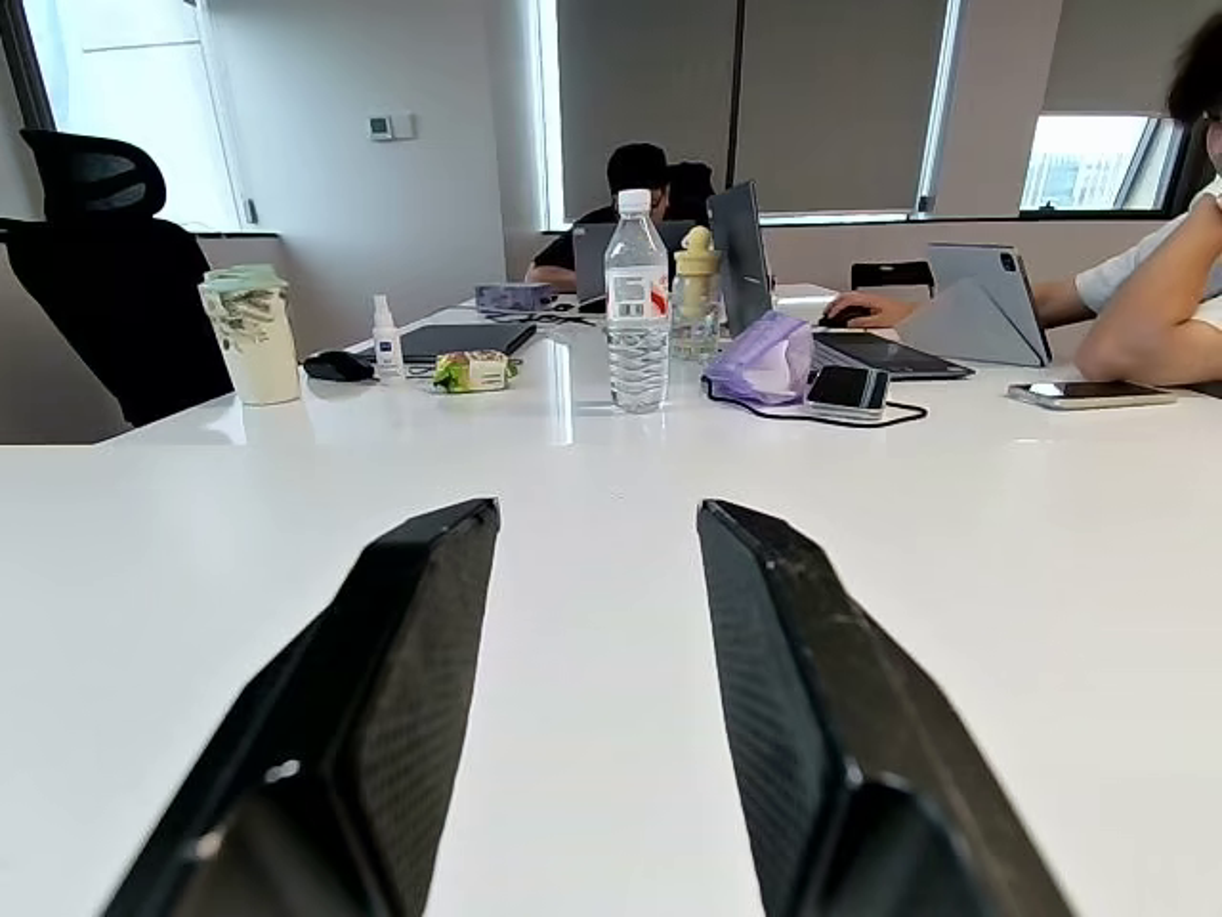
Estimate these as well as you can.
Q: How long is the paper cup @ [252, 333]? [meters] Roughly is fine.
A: The span of the paper cup @ [252, 333] along its longest direction is 0.15m.
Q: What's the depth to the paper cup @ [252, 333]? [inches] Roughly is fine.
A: The paper cup @ [252, 333] appears at a camera distance of 25in.
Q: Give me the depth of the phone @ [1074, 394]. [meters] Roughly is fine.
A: In this image, the depth of the phone @ [1074, 394] is roughly 0.61m.
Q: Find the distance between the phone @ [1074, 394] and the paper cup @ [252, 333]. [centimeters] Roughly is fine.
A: The distance separating the phone @ [1074, 394] and the paper cup @ [252, 333] is roughly 87cm.
